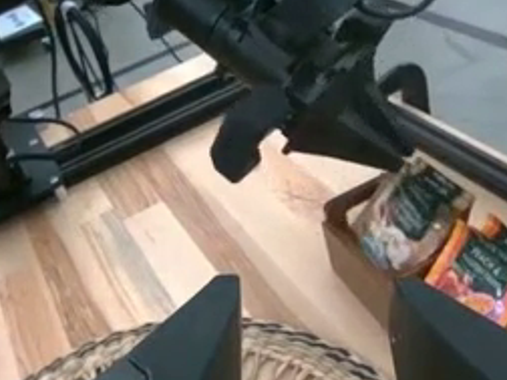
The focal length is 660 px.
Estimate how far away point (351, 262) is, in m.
0.48
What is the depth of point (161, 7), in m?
0.47
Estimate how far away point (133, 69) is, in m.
2.58
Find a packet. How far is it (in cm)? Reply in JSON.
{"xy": [415, 208], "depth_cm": 46.1}
